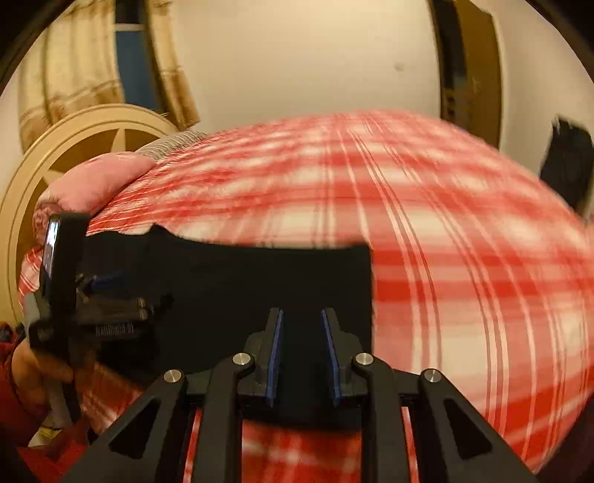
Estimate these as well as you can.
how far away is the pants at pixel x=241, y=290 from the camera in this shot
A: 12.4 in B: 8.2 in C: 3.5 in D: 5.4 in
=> B: 8.2 in
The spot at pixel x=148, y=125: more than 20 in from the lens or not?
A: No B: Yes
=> B: Yes
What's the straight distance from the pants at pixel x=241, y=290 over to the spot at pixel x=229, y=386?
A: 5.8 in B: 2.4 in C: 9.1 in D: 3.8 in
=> A: 5.8 in
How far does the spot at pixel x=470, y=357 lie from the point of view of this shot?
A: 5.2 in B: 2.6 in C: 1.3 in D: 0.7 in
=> A: 5.2 in
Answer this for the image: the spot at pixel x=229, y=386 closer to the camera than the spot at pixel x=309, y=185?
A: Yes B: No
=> A: Yes
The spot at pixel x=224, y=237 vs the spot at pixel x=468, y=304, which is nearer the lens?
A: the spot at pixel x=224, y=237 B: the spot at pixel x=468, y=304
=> B: the spot at pixel x=468, y=304
